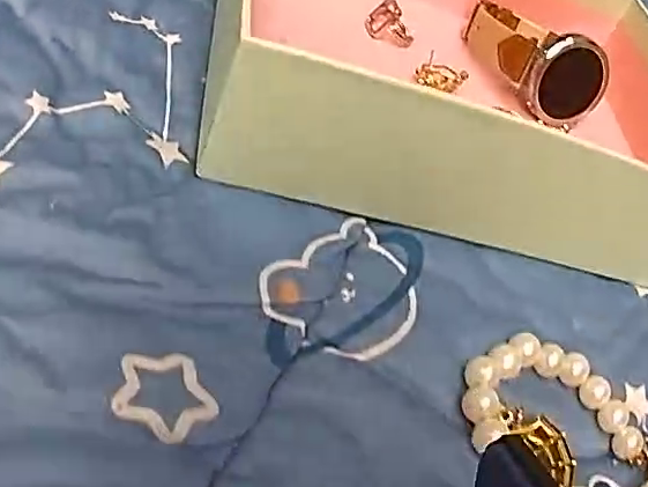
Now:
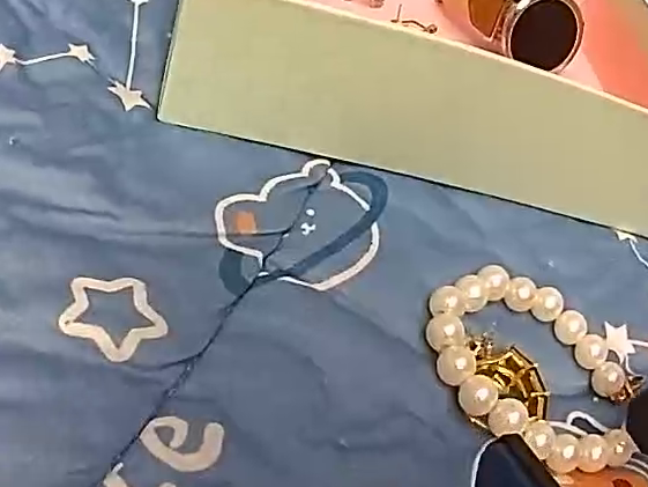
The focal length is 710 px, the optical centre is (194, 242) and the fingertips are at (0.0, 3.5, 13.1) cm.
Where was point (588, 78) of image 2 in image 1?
[614, 132]
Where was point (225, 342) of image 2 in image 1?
[272, 418]
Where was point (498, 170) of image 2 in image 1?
[527, 229]
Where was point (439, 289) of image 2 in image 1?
[474, 360]
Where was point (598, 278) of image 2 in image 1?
[619, 337]
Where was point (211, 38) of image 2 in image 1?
[255, 98]
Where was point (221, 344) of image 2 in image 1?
[267, 420]
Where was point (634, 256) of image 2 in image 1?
out of view
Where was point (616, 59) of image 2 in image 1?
[639, 109]
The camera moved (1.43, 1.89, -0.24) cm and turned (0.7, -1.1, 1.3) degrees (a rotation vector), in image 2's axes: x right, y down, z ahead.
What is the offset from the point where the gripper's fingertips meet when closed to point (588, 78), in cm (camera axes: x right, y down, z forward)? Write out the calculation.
In image 1: (614, 132)
Lens distortion: too large to triangulate
Estimated depth ≈ 28.3 cm
Right of the camera ≈ 18.0 cm
Down from the camera ≈ -7.5 cm
From the fingertips = (right, down, depth) - fingertips = (18.0, -7.5, 28.3) - (0.0, 3.5, 13.1) = (18.0, -11.0, 15.2) cm
Between the fingers? no
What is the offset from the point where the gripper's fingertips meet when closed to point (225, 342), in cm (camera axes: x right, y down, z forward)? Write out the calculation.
In image 1: (272, 418)
Lens distortion: small
With the camera's turn undone = (272, 418) rotated by (-0.7, 1.1, -1.3) degrees = (290, 426)
Disparity in y = 426 - 342 = 84 px
Pixels from centre = 426 - 242 = 184 px
Depth = (focal length × move down - pixels from centre × move ahead) / disparity = (710 × 1.89 - 184 × (-0.24)) / 84 = (1341.9 - (-44.16)) / 84 = 1386.06 / 84 = 16.5 cm
Right of the camera = (x - centre x) × depth / focal length = (225 - 194) × 16.5 / 710 = 0.7 cm
Down from the camera = (y - centre y) × depth / focal length = (342 - 242) × 16.5 / 710 = 2.3 cm
From the fingertips = (right, down, depth) - fingertips = (0.7, 2.3, 16.5) - (0.0, 3.5, 13.1) = (0.7, -1.2, 3.4) cm
Between the fingers? no
